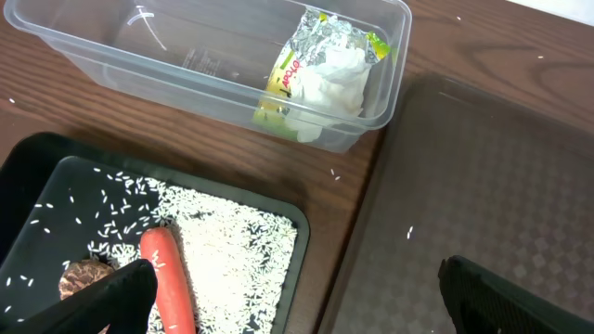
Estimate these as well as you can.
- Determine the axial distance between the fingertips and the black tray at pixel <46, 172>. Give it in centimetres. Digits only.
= 18.5
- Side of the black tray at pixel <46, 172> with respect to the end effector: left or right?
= left
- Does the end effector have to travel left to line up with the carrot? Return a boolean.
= True
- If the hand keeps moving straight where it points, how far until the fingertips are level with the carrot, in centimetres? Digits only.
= 12.7
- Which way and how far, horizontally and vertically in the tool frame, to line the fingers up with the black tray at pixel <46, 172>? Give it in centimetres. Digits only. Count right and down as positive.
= (-24.4, 5.9)
